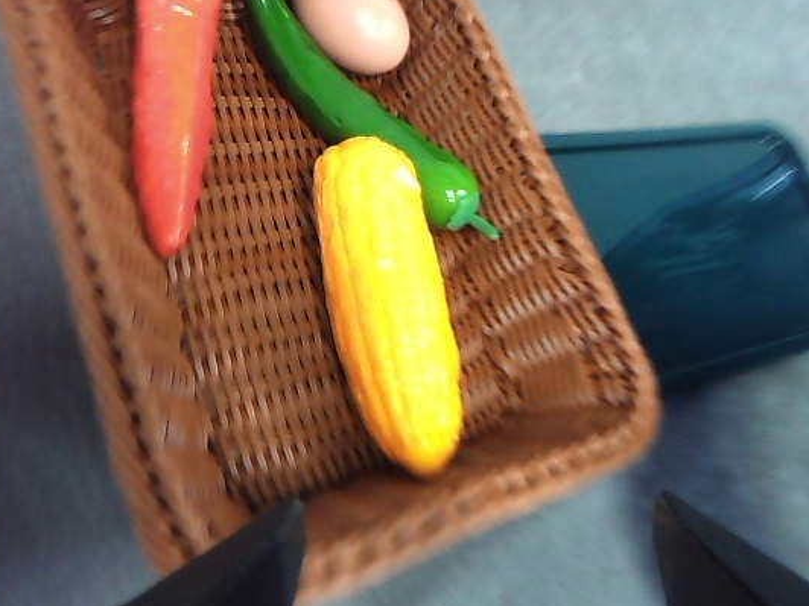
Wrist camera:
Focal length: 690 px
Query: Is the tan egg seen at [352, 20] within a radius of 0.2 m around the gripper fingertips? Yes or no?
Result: no
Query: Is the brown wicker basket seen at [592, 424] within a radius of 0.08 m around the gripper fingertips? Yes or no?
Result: no
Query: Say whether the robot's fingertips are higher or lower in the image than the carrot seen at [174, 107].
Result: lower
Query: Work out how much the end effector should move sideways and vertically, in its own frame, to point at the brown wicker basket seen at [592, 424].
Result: 0.044 m right and 0.056 m down
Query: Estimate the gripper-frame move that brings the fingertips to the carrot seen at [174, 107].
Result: 0.121 m left, 0.065 m up and 0.183 m forward
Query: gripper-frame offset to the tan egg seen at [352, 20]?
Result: 0.062 m left, 0.102 m up and 0.254 m forward
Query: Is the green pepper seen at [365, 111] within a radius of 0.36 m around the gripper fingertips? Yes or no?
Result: yes
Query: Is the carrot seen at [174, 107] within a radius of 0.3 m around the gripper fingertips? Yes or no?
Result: yes
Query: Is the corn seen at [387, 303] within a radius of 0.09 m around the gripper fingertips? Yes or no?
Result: no
